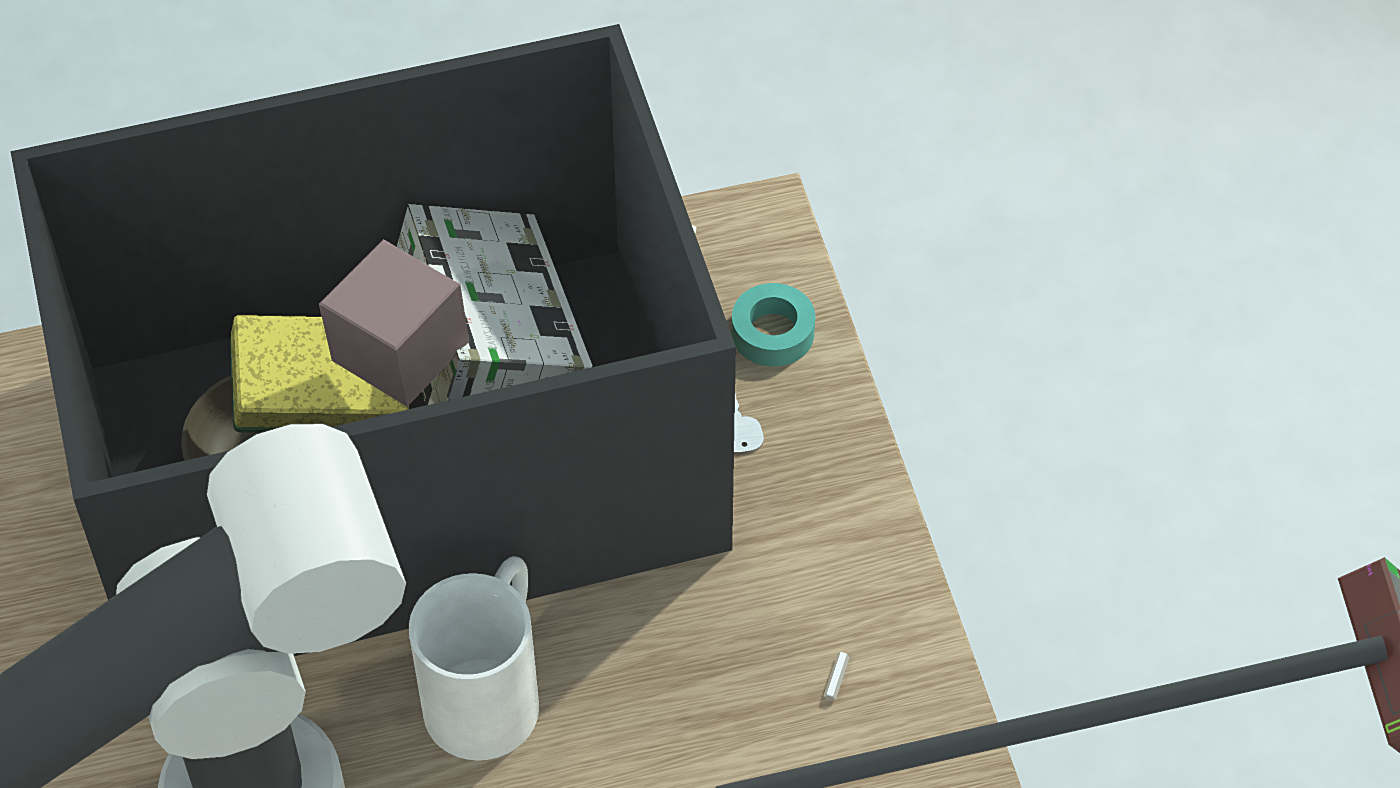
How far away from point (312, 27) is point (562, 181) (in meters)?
1.308

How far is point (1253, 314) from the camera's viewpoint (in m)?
2.811

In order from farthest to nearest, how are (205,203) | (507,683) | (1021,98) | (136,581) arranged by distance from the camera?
(1021,98) → (205,203) → (507,683) → (136,581)

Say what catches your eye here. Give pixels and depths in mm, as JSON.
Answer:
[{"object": "mug", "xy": [476, 642], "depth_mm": 1680}]

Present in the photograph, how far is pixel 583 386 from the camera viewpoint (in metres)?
1.556

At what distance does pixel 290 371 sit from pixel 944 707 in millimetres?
454

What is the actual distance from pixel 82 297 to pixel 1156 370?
4.342 ft

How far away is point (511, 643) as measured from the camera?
1.668 metres

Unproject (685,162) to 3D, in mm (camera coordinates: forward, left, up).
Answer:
(2927, 15, 248)

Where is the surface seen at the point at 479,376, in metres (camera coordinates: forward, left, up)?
(1.668, 0.134, 0.011)

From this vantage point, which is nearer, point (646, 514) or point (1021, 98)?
point (646, 514)

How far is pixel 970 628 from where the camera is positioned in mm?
2597

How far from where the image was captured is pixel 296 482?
4.620 feet

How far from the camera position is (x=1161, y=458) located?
2.708 metres

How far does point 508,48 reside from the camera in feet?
5.575

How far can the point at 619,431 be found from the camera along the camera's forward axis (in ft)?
5.260

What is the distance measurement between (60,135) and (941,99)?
95.3cm

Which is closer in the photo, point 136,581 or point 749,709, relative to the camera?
point 136,581
